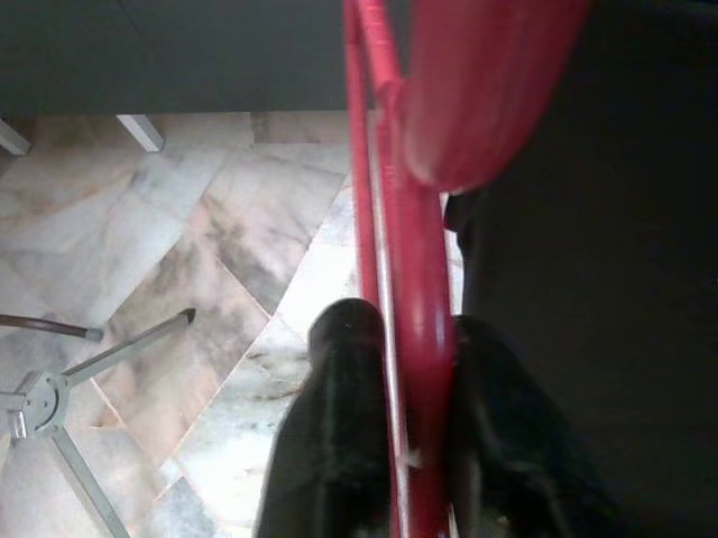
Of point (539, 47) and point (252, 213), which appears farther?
point (252, 213)

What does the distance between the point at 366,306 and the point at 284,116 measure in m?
1.13

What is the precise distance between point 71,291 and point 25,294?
0.12m

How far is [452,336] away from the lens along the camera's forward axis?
76mm

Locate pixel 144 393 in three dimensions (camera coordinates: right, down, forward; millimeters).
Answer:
(-433, 249, 882)

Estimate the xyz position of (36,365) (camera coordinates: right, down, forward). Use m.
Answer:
(-0.688, 0.208, 0.940)

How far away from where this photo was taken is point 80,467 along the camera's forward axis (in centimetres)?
64.1

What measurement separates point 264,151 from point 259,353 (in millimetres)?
494

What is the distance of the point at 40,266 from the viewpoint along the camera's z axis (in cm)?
104.9

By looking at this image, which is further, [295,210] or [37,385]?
[295,210]

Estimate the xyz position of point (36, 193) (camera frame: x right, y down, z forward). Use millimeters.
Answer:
(-844, -187, 1154)

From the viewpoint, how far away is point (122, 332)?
37.14 inches

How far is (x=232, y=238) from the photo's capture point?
39.45 inches

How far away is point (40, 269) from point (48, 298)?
0.09 meters

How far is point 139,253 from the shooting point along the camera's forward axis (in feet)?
3.35

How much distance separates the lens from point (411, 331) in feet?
0.25

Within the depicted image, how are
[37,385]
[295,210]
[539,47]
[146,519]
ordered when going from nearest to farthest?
[539,47] < [37,385] < [146,519] < [295,210]

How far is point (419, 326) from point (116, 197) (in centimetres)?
121.4

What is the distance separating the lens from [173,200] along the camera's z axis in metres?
1.07

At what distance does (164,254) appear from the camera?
1011mm

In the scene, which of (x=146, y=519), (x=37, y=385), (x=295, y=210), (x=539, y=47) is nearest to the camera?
(x=539, y=47)

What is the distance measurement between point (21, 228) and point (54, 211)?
87mm

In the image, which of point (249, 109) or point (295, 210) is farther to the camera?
point (295, 210)
